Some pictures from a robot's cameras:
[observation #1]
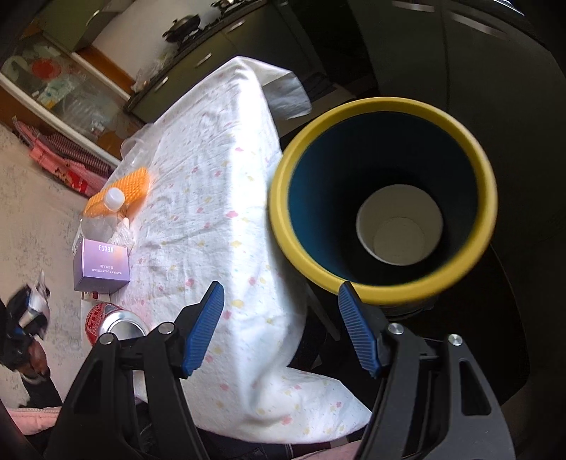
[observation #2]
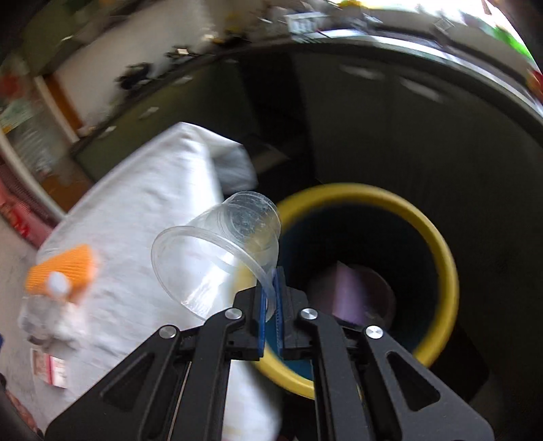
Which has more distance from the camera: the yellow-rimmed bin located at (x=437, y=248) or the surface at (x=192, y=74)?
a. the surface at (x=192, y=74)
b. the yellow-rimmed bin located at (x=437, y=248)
a

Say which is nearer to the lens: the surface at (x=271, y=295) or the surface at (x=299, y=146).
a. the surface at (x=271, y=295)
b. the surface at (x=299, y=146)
a

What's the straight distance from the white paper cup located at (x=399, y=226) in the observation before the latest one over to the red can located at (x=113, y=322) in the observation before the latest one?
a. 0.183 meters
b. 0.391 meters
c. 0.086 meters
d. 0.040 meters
b

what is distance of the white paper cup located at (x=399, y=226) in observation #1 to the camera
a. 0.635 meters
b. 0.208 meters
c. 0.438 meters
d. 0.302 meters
d

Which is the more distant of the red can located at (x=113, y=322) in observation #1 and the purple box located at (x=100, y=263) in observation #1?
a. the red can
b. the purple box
b

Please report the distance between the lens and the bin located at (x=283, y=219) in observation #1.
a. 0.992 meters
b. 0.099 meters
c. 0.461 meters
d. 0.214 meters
d

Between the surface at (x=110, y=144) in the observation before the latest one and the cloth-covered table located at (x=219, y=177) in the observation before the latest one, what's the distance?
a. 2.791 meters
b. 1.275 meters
b

